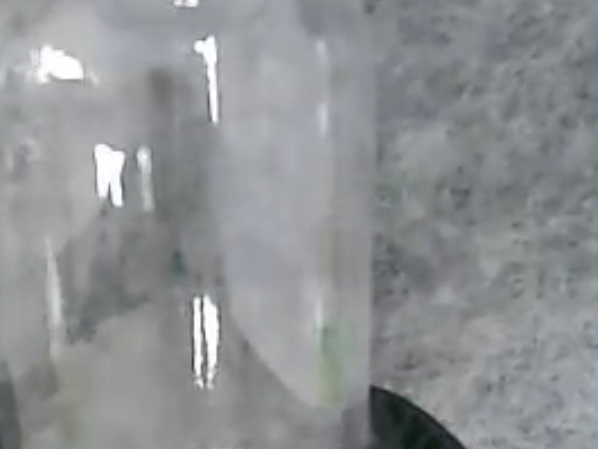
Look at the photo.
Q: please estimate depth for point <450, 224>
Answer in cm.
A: ~13.5 centimeters.
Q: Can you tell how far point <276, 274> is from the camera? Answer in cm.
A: ~12.4 centimeters.
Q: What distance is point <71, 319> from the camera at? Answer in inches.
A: ~4.7 inches.
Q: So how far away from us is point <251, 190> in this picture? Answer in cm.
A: ~11.9 centimeters.
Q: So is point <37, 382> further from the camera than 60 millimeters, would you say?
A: Yes.
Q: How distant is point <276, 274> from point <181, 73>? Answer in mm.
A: ~27 millimeters.
